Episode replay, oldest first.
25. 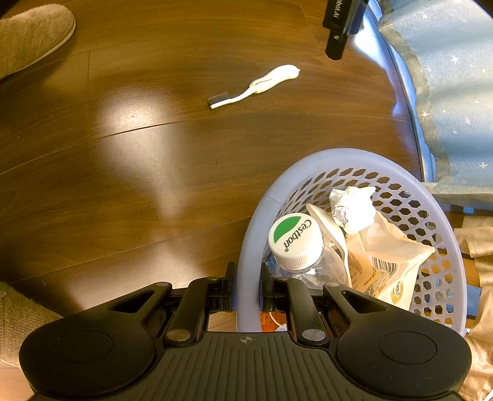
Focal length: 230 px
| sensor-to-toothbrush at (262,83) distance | 0.29 metres |
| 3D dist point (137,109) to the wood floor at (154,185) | 0.10 metres |
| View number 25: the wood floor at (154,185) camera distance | 0.25 metres |
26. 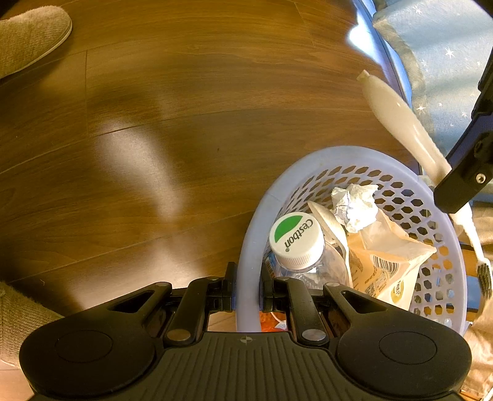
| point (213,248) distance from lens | 0.28 metres |
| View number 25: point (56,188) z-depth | 0.20 metres |
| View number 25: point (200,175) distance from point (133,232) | 0.11 metres |
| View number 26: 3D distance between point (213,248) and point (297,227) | 0.18 metres |
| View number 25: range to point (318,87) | 0.35 metres |
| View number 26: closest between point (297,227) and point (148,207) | point (297,227) |
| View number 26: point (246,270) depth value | 0.11 metres |
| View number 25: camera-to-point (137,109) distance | 0.24 metres |
